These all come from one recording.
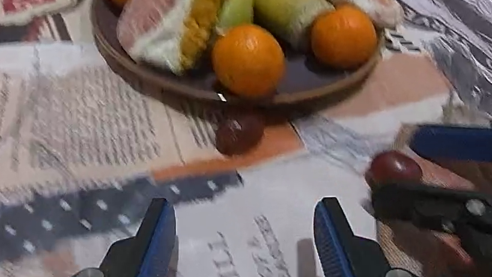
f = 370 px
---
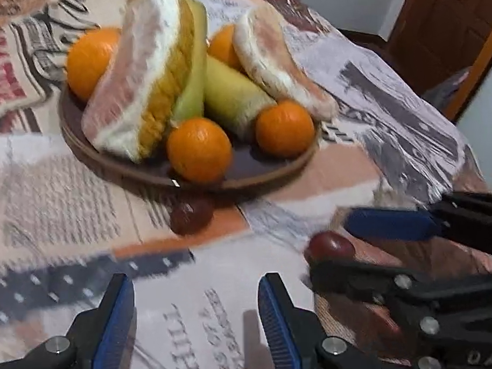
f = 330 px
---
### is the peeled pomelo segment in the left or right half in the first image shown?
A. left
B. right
A. left

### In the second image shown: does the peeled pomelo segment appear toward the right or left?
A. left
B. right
A. left

